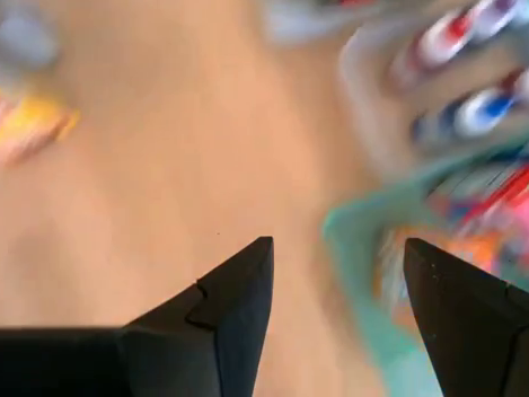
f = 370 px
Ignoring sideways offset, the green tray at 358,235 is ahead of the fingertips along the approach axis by 22.3 centimeters.
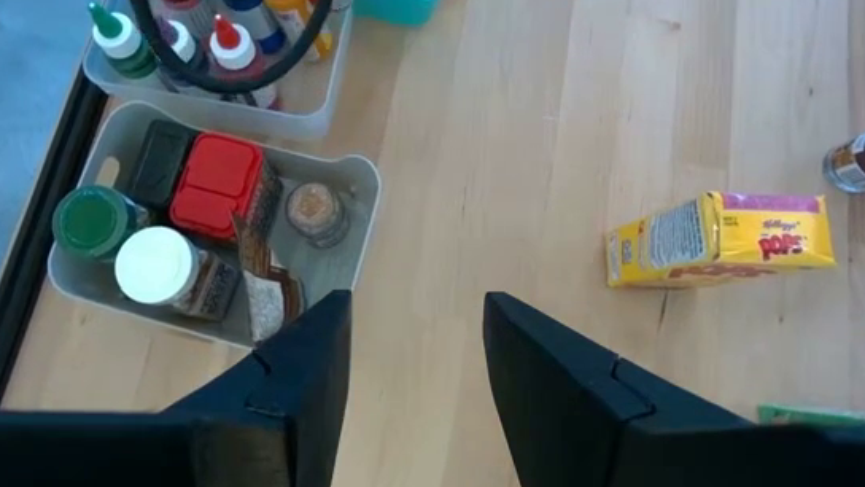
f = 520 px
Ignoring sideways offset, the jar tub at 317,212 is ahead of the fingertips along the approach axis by 23.8 centimeters.
